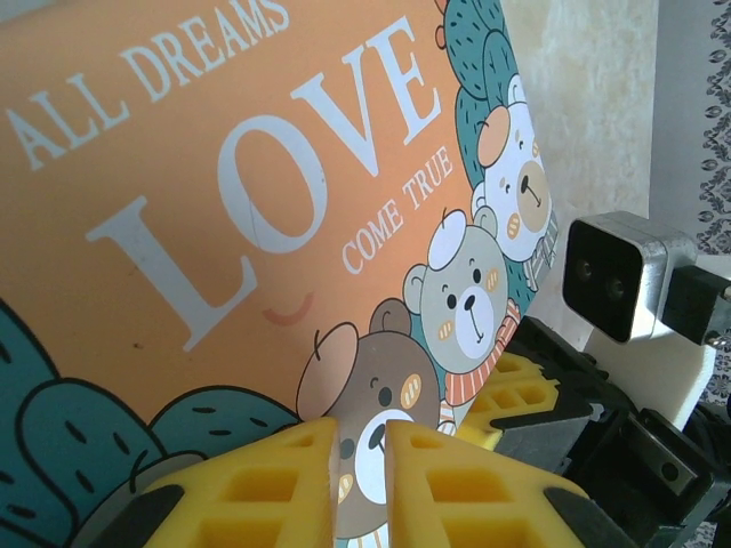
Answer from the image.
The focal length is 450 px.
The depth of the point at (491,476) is 70 mm.
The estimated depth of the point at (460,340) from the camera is 131 mm.
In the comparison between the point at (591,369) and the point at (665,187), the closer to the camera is the point at (591,369).
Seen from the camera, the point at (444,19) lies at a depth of 114 mm.
